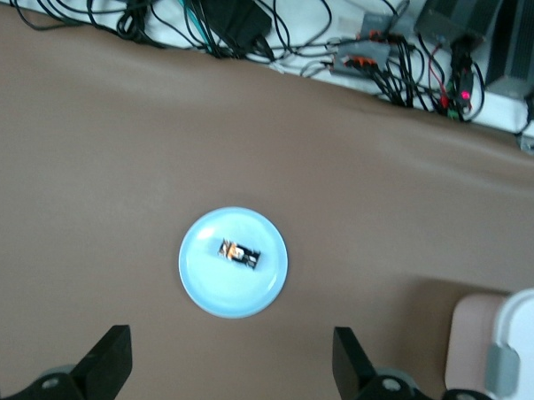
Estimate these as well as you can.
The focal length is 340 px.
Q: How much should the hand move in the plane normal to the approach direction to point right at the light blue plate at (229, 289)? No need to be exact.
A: left by 3 centimetres; down by 10 centimetres
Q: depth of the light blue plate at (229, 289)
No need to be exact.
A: 59 centimetres
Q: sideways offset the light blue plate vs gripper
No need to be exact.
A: left by 3 centimetres
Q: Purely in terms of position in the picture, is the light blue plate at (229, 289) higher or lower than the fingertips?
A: higher
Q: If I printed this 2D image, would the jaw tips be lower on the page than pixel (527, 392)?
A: no
